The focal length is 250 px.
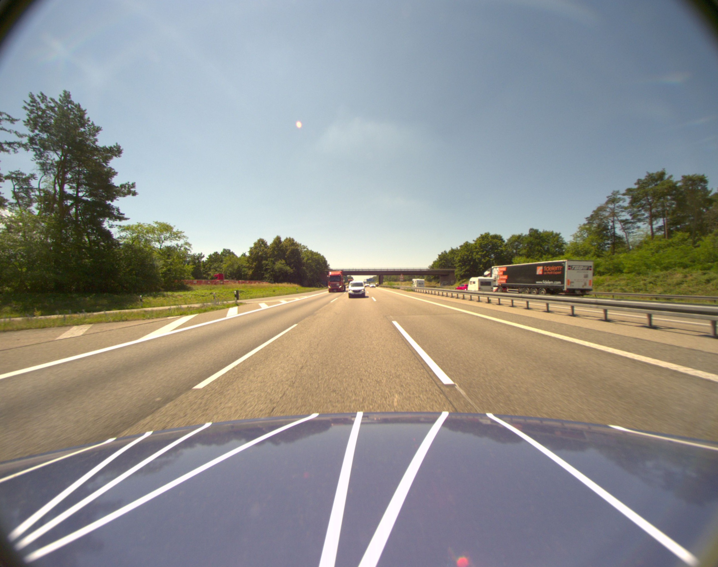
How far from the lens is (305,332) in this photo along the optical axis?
8.63 metres

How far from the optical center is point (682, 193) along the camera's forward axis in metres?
41.3

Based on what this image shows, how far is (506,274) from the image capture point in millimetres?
34467

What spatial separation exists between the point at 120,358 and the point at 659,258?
53986 mm

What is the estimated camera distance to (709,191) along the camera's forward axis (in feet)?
143

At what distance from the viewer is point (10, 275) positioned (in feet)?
59.8

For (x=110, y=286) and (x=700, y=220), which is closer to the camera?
(x=110, y=286)

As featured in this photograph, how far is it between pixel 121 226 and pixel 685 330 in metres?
40.2

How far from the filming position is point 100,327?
10.5 m

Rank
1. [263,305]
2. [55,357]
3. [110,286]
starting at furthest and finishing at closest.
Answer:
[110,286] → [263,305] → [55,357]

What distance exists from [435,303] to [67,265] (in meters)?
32.6

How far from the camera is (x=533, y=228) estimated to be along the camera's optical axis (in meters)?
76.5

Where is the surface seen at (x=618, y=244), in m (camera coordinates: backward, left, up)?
(-50.03, -51.27, 8.29)

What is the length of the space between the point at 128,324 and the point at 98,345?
496 centimetres

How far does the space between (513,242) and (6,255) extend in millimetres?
95126

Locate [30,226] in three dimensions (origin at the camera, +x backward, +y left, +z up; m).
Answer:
(-19.27, 25.18, 4.58)

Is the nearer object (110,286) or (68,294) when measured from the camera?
(68,294)

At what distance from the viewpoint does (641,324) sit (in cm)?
872

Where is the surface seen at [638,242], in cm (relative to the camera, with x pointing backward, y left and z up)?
(-4856, -5353, 837)

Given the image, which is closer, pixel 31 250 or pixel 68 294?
pixel 31 250

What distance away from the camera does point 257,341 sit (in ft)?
24.6

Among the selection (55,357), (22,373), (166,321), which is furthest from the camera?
(166,321)

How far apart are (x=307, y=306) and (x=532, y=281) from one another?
87.6 ft
